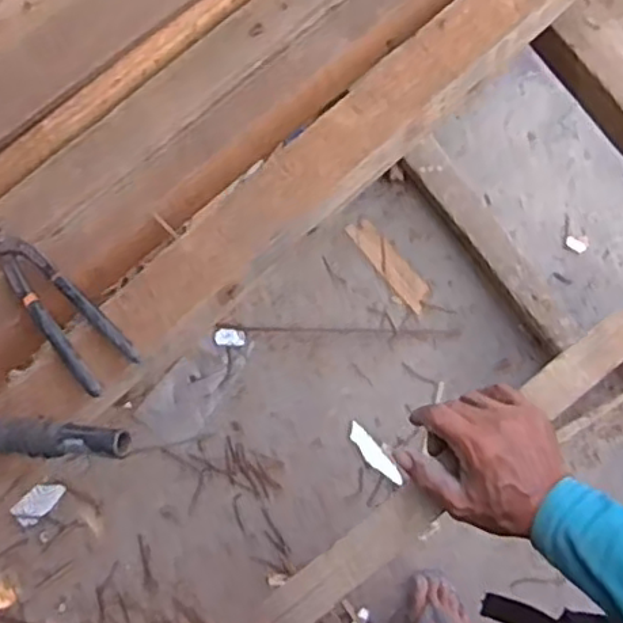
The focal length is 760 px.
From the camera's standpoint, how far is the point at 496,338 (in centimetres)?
146.9

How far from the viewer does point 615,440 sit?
1.423 m

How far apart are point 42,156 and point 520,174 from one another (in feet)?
3.578

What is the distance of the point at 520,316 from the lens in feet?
4.746

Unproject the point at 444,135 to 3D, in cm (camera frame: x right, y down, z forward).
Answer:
(28.1, -37.2, 158.6)

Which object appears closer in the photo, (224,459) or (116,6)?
(116,6)

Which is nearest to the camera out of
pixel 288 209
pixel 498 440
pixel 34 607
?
pixel 498 440

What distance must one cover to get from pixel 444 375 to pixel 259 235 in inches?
35.14

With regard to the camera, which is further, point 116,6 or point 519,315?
point 519,315

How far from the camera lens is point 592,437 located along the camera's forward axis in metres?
1.428

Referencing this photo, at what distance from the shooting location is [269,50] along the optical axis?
2.424ft

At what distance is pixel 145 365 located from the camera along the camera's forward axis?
633mm

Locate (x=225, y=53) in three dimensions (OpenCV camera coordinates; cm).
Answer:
(-8.5, -25.6, 75.1)

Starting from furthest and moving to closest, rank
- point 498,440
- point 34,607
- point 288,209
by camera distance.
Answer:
point 34,607, point 288,209, point 498,440

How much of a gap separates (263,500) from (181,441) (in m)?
0.193

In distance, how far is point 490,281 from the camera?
57.58 inches

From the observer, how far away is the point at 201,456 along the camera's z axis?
1455 mm

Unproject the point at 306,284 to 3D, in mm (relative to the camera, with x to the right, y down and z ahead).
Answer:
(-11, -55, 1528)

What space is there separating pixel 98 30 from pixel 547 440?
0.530 metres

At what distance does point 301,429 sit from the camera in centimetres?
144.2

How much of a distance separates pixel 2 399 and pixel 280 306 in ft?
3.021

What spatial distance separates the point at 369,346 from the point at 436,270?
202 millimetres
